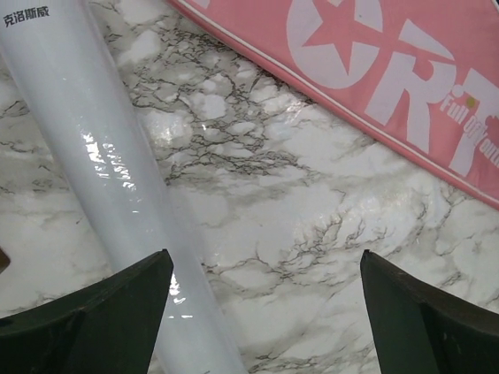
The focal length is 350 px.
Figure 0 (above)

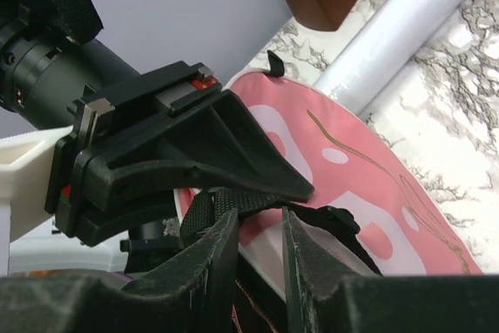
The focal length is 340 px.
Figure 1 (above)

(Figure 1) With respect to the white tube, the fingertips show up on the left side of the frame.
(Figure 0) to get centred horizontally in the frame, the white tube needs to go right.
